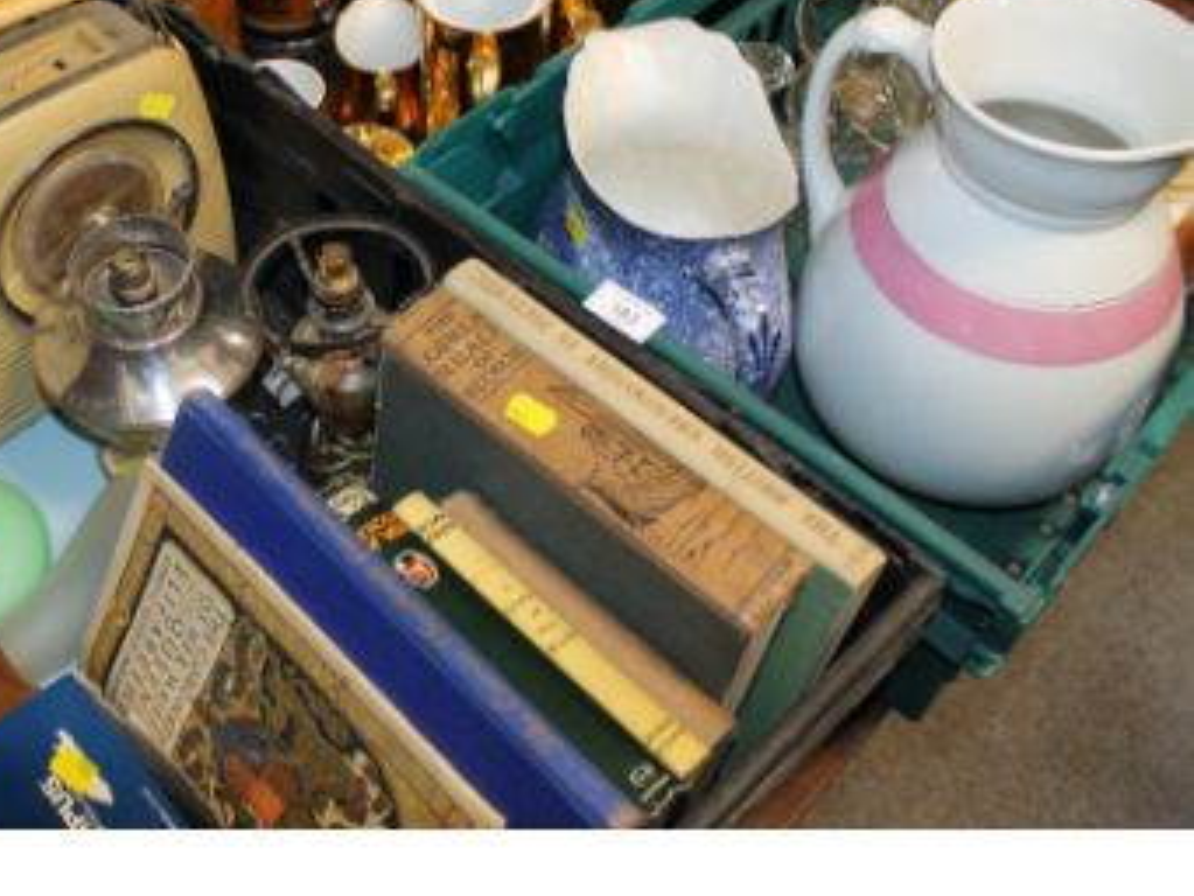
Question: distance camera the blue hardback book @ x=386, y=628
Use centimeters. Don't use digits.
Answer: seventy-two centimetres

